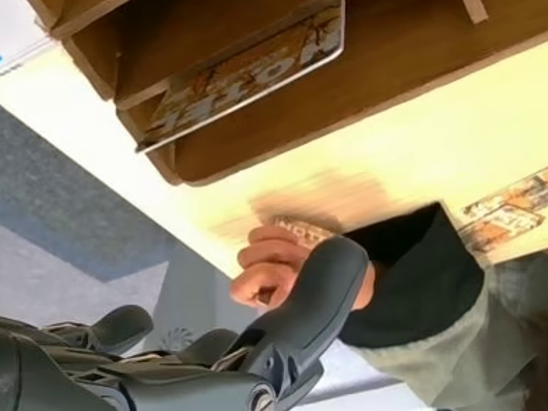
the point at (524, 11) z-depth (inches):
7
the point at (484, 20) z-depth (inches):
7
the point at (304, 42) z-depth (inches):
6
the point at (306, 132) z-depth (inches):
8
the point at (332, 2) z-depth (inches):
7
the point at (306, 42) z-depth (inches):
6
